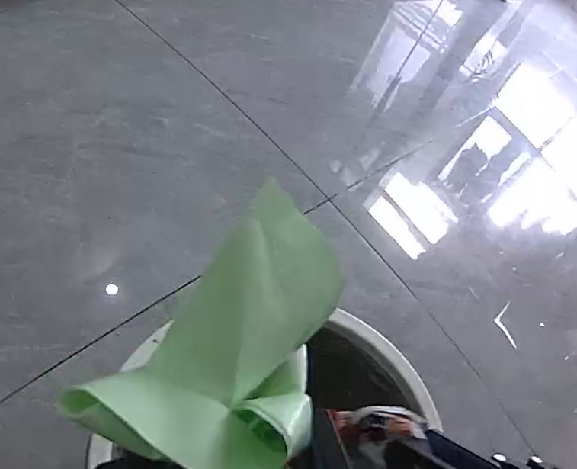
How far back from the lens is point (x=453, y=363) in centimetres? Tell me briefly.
About 68.7 centimetres from the camera.

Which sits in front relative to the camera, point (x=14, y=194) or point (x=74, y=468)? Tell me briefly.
Point (x=74, y=468), by the look of it.

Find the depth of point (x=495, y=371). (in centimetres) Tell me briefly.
About 71.0 centimetres from the camera.

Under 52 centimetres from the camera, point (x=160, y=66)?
No

